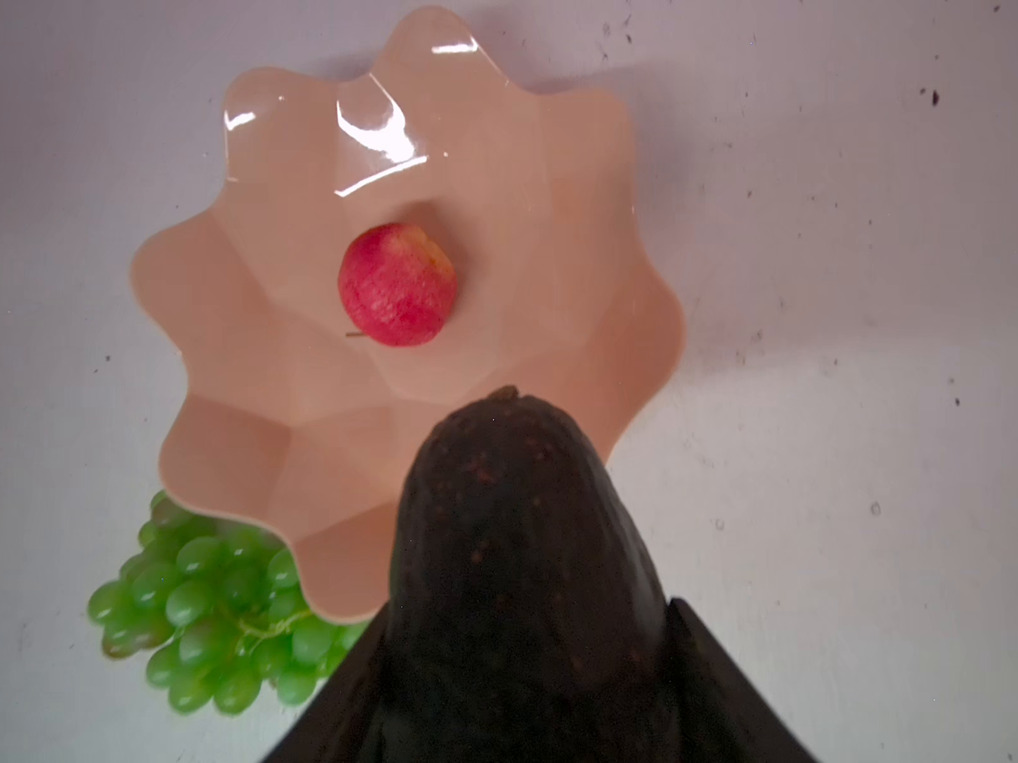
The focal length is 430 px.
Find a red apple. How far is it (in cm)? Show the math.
Position in the image: (397, 274)
Edge pixels: (356, 326), (437, 245)
Size in pixels = √((437 − 356)² + (326 − 245)²) = 115 px
Actual size ≈ 5.5 cm
Distance from the camera = focal length × actual size / size in pixels = 430 × 5.5 / 115 = 20.6 cm
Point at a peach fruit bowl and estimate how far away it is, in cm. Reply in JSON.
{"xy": [427, 144], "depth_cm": 23.0}
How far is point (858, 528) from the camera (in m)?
0.220
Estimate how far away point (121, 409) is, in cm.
27.8
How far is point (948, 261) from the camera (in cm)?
22.4
